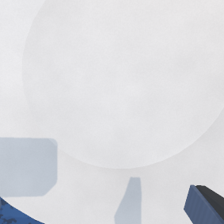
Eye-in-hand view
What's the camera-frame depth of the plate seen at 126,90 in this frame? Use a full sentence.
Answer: The z-distance from the camera to the plate seen at 126,90 is 0.126 metres.
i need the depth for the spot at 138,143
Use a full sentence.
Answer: In camera coordinates, the spot at 138,143 has a depth of 0.139 metres.
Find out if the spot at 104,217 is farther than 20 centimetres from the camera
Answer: no
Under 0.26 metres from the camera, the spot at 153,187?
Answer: yes
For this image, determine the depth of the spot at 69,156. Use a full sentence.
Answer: Seen from the camera, the spot at 69,156 lies at a depth of 0.135 metres.
